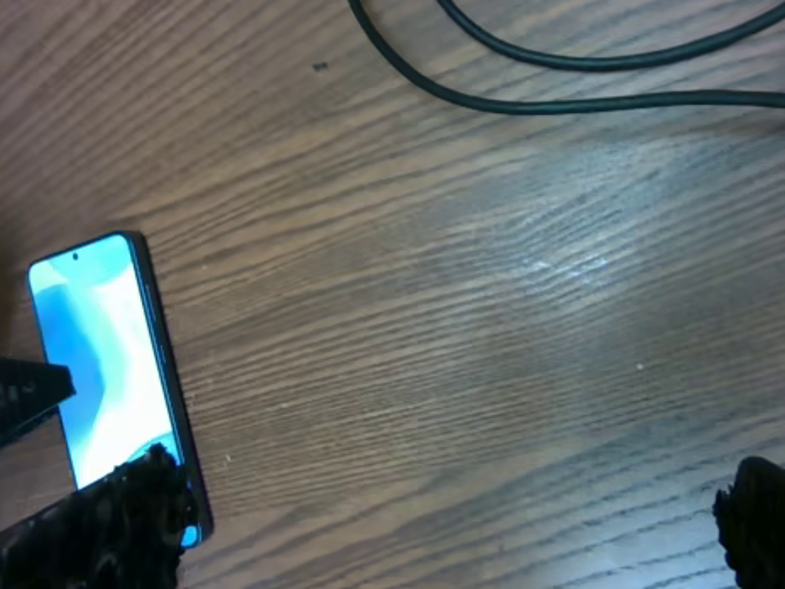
lateral correction for the phone at x=105, y=337:
left
forward reach from the gripper tips to the phone at x=105, y=337 (m):
0.162
